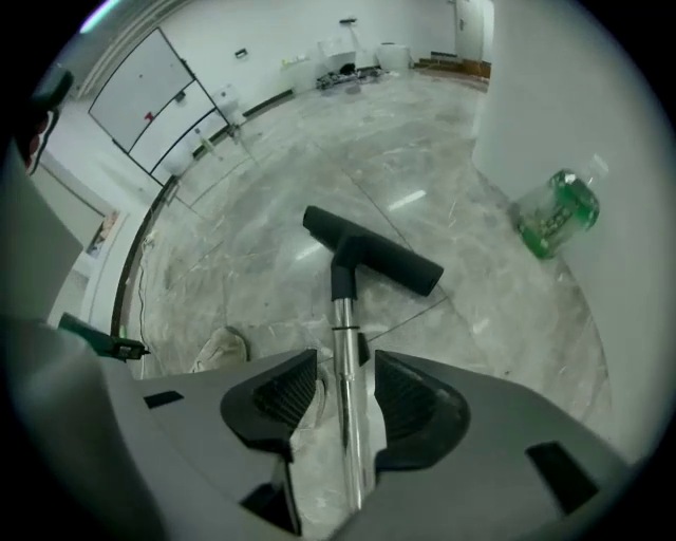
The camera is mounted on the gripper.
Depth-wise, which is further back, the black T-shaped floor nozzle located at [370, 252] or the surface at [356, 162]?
The surface at [356, 162].

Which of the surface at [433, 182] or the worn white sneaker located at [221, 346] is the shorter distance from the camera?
The worn white sneaker located at [221, 346].

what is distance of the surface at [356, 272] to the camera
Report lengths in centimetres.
27.2 cm.

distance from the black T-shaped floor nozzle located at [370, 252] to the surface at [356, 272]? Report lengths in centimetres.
5.2 cm.

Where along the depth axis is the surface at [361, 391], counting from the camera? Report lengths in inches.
7.5 in.

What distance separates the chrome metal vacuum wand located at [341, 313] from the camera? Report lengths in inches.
8.5 in.

